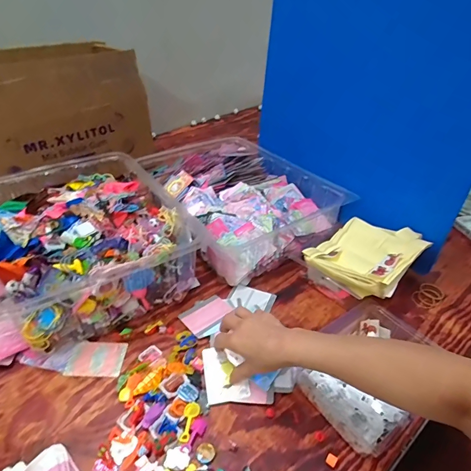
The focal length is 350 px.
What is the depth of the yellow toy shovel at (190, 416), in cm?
48.2
